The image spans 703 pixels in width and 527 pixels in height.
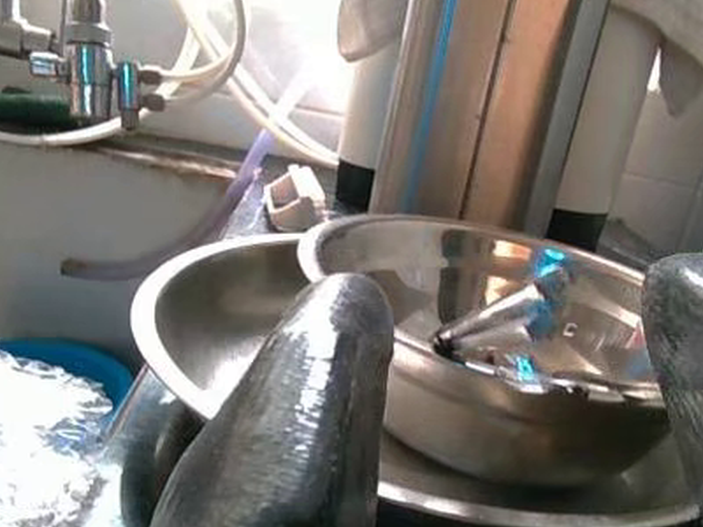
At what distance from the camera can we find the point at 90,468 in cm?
17.2

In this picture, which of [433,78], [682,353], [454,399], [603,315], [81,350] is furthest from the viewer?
[81,350]

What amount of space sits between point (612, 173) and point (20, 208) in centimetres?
45.8

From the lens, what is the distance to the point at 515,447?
17.7 centimetres

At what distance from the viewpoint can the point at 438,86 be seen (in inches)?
15.05

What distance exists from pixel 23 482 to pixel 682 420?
13.5cm

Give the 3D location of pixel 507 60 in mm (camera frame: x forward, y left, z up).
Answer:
(369, -82, 107)

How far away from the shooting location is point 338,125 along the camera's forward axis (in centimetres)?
59.4

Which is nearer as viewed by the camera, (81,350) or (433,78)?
(433,78)

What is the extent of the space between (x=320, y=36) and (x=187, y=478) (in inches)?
21.95

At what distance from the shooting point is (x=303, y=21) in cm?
57.9

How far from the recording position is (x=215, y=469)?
61 millimetres

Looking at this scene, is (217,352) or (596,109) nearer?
(217,352)

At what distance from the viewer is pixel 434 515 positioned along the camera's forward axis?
0.146 meters

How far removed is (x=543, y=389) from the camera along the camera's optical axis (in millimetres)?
163

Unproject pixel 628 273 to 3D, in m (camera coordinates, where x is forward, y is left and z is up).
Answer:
(0.240, -0.097, -0.003)

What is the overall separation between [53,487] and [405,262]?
139 millimetres

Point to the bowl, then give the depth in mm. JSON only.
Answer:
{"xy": [512, 341], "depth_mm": 235}
